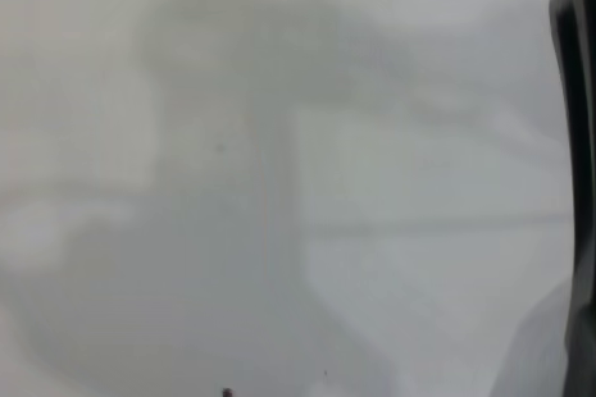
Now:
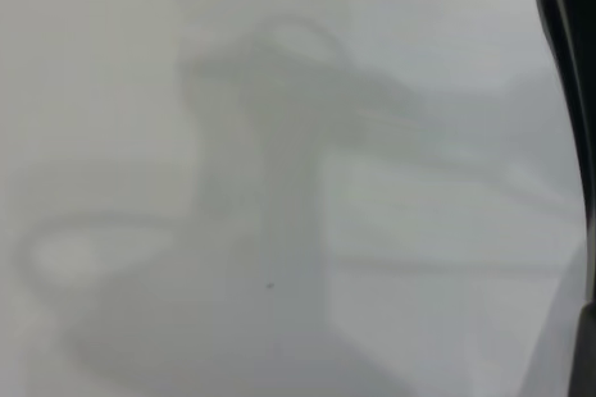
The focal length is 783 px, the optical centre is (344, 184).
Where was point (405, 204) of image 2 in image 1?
[359, 84]
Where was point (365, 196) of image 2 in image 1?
[319, 73]
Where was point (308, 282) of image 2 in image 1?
[255, 153]
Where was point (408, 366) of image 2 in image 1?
[351, 240]
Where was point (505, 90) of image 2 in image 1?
out of view
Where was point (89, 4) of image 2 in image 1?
out of view
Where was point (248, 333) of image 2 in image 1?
[191, 198]
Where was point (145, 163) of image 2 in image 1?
[89, 19]
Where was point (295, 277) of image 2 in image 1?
[242, 147]
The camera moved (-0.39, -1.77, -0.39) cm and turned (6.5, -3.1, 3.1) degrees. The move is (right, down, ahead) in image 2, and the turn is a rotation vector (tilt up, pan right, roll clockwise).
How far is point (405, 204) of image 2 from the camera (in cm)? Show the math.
In image 1: (359, 84)
Lens distortion: small
Corrected for the turn = (359, 84) rotated by (-6.5, 3.1, -3.1) degrees = (398, 171)
Disparity in y = 171 - 204 = -33 px
Pixels from centre = 171 - 184 = -13 px
Depth = (focal length * move down - pixels from centre * move ahead) / disparity = (783 * (-1.77) - (-13) * (-0.39)) / (-33) = (-1385.91 - 5.07) / (-33) = -1390.98 / (-33) = 42.2 cm
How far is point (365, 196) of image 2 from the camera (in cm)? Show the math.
In image 1: (319, 73)
Lens distortion: small
Corrected for the turn = (319, 73) rotated by (-6.5, 3.1, -3.1) degrees = (358, 163)
Disparity in y = 163 - 196 = -33 px
Pixels from centre = 163 - 184 = -21 px
Depth = (focal length * move down - pixels from centre * move ahead) / disparity = (783 * (-1.77) - (-21) * (-0.39)) / (-33) = (-1385.91 - 8.19) / (-33) = -1394.1 / (-33) = 42.2 cm
